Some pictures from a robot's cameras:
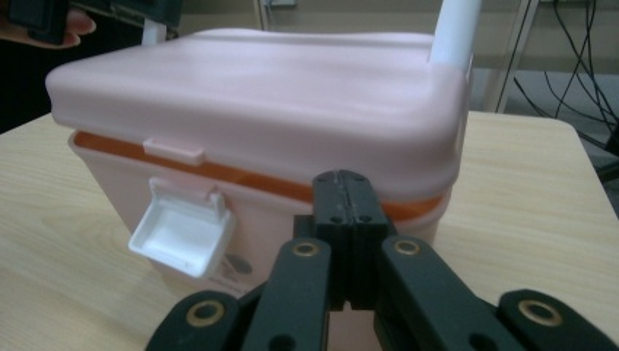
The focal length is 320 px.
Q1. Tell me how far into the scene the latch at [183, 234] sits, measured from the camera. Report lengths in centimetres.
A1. Approximately 14.4 cm.

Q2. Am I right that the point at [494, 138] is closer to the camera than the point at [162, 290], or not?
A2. No.

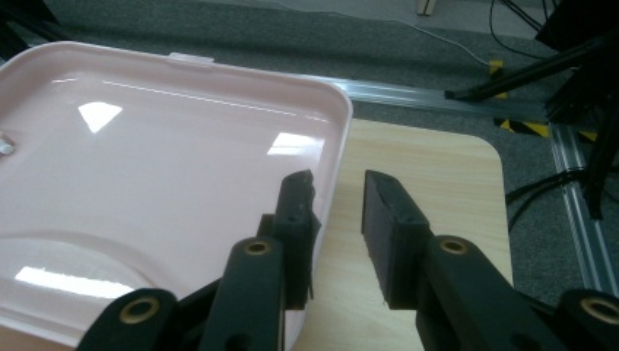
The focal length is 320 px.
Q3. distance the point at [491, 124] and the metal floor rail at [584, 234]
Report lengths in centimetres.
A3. Approximately 40.0 cm.

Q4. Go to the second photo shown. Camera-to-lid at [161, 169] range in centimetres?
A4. Approximately 19.1 cm.

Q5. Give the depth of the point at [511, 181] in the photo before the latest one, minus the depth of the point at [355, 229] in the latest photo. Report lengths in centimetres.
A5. 6.3 cm.

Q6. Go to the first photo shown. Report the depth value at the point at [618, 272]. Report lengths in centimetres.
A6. Approximately 22.7 cm.

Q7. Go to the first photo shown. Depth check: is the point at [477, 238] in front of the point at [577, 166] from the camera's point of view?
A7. Yes.

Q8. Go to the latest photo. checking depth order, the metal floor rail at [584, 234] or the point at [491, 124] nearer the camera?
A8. The metal floor rail at [584, 234].

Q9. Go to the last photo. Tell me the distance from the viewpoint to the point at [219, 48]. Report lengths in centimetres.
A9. Approximately 124.8 cm.

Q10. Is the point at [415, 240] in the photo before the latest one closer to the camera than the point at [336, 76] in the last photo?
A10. Yes.

